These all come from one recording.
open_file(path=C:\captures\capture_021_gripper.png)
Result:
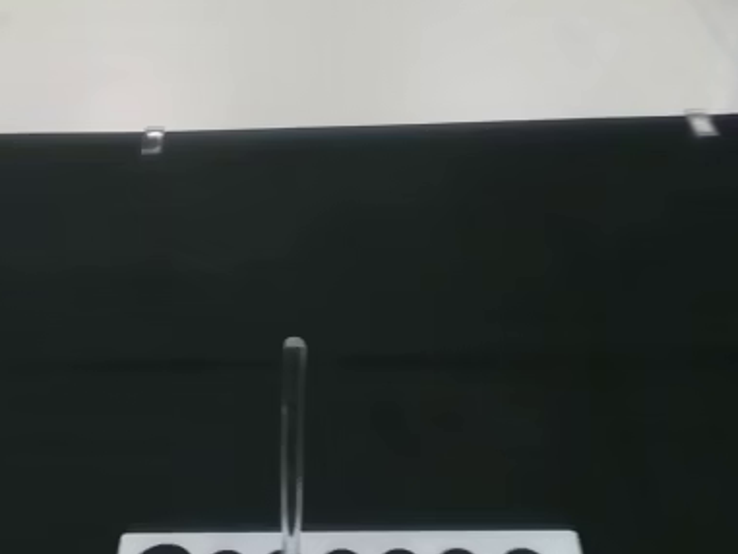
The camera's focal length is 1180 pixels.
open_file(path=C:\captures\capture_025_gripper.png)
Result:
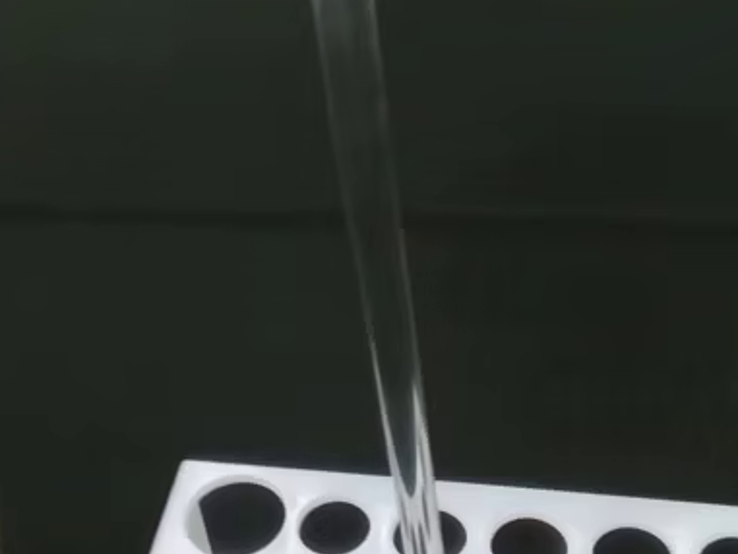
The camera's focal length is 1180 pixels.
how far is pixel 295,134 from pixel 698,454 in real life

29.6 cm

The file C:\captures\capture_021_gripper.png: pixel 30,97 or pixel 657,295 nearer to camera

pixel 657,295

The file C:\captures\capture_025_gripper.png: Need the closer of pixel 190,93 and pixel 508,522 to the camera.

pixel 508,522

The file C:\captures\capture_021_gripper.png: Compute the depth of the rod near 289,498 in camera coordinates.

50.9 cm

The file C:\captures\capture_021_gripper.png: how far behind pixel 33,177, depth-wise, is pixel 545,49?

177.3 cm

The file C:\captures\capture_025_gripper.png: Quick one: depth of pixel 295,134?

66.4 cm

